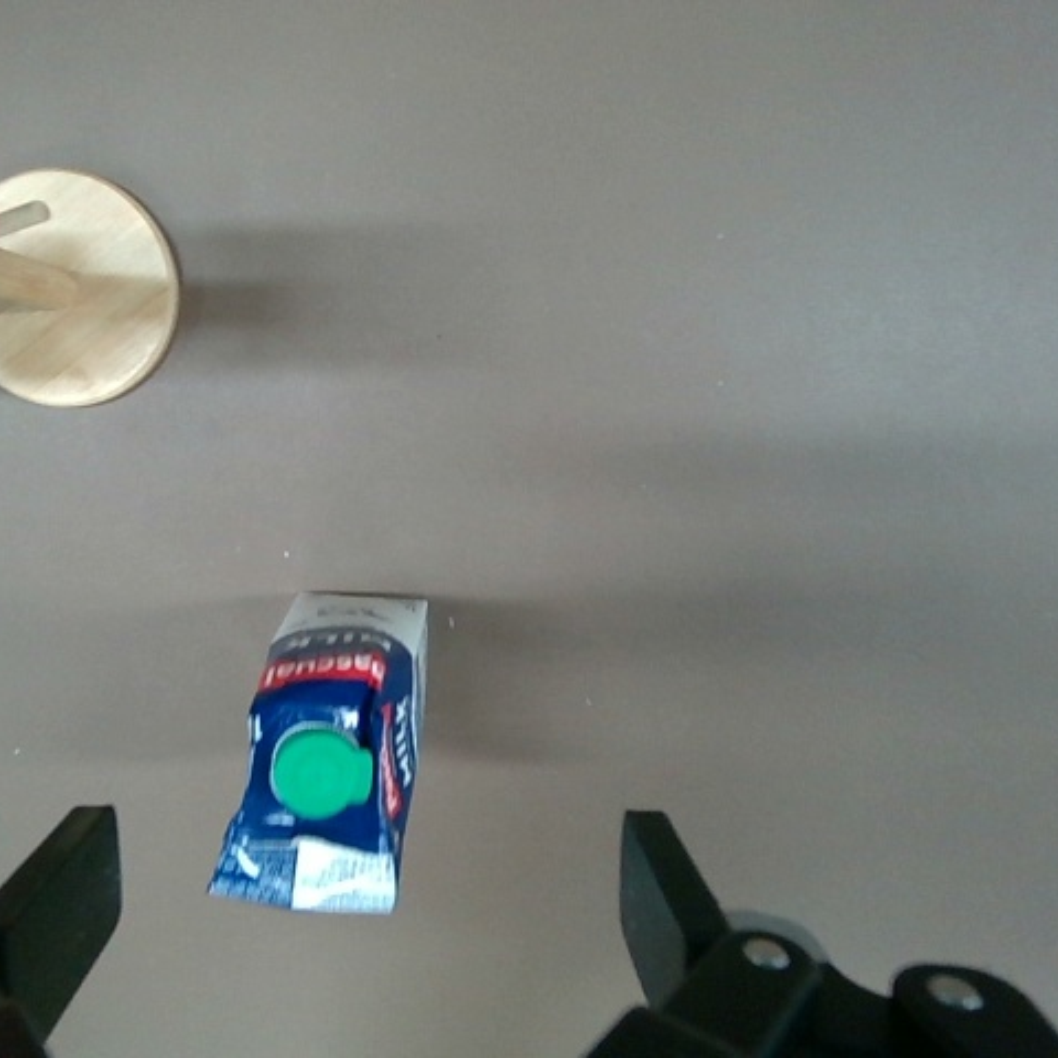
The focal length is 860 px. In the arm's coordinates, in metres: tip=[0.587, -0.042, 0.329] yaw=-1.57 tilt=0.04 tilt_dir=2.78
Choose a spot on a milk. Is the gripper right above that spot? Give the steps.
Milk: pixel (338, 737)
Where the gripper would land: (415, 573)
Error right in the picture: about -0.023 m
Error up in the picture: about -0.027 m
Picture right, in the arm's axes = (cos(yaw), sin(yaw)) = (cos(-1.57), sin(-1.57)) = (0.001, -1.000)
Picture up, in the arm's axes = (-sin(yaw), cos(yaw)) = (1.000, 0.001)
Move = error right * picture right + error up * picture up = -0.023 * (0.001, -1.000) + (-0.027) * (1.000, 0.001) = (-0.027, 0.023) m
Target = tip + move = (0.587, -0.042) + (-0.027, 0.023) = (0.560, -0.019) m
Length of the move = sqrt((-0.027)^2 + 0.023^2) = 0.035 m
Lined up (within 0.02 m)? 0.035 >= 0.02, so no
